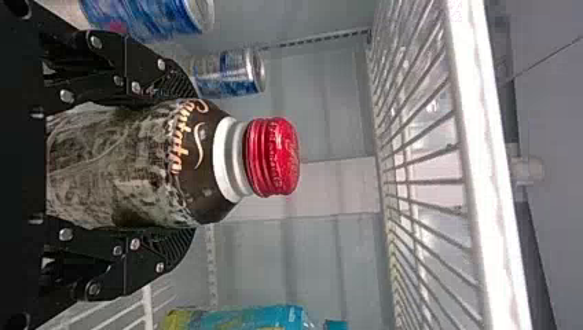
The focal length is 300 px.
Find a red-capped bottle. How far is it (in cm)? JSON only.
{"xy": [158, 167], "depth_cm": 13.2}
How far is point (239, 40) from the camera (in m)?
0.446
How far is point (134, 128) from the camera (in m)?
0.142
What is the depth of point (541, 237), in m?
0.388
